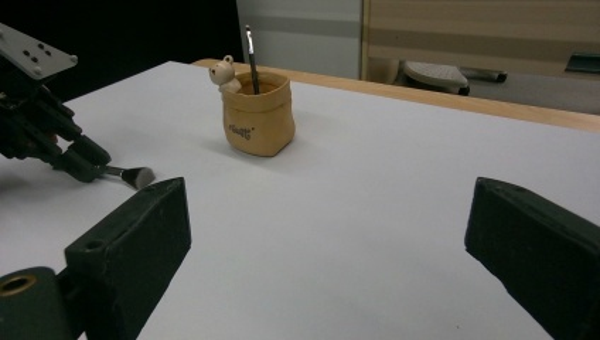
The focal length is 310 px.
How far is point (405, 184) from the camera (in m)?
0.297
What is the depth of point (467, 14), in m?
1.221
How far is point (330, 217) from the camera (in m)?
0.271
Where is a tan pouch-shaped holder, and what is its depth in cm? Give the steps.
Pixel: (259, 125)
Endpoints: (223, 115), (291, 112)
Size in the image = sqrt((291 - 223)**2 + (115 - 112)**2) = 68 px
Physical size ~ 7.5 cm
Depth = focal length * physical size / size in the image = 310 * 7.5 / 68 = 34.2 cm
